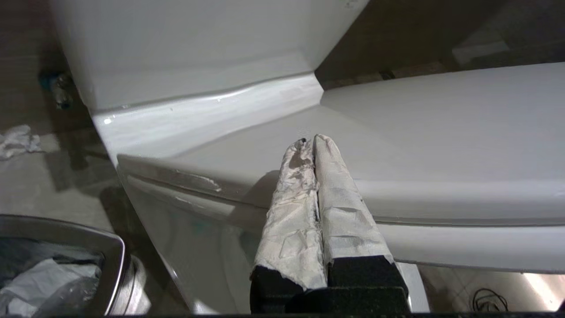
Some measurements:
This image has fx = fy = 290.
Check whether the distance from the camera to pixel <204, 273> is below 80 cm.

yes

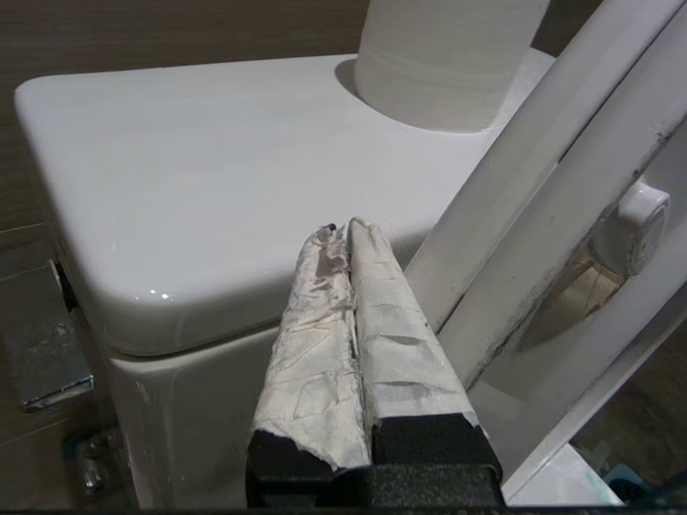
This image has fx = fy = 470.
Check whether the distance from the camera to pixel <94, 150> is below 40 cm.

yes

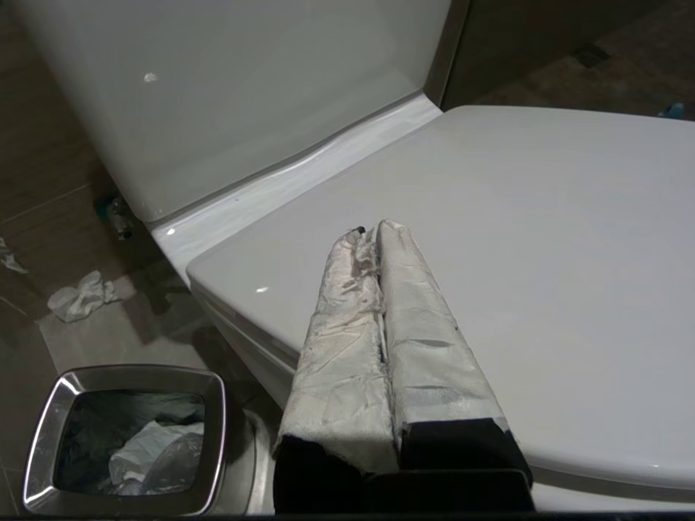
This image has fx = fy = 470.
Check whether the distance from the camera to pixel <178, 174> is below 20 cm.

no

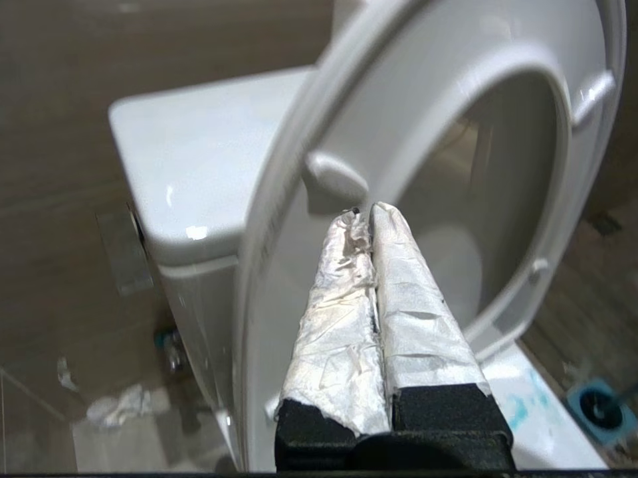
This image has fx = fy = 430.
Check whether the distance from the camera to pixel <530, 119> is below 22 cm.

no

